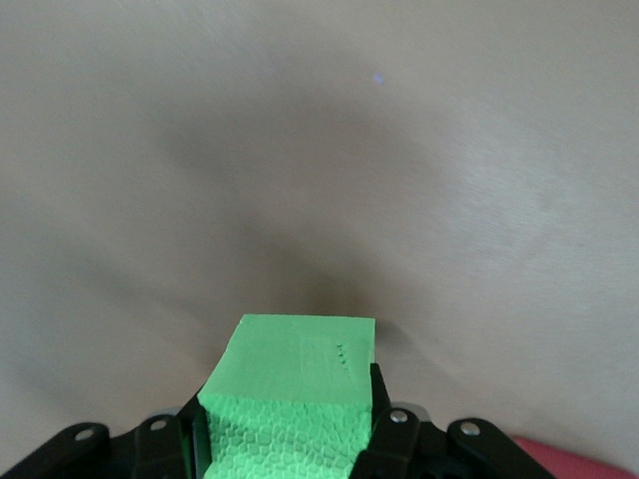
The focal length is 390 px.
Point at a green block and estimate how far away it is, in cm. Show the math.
Pixel: (287, 401)
Endpoints: (198, 396), (370, 396)
Span in pixels = 370 − 198 = 172 px
Actual span ≈ 5.9 cm
Distance from the camera = focal length × actual span / span in pixels = 390 × 5.9 / 172 = 13.4 cm
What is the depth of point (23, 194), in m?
0.20
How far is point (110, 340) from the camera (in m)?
0.21
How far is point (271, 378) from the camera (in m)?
0.14
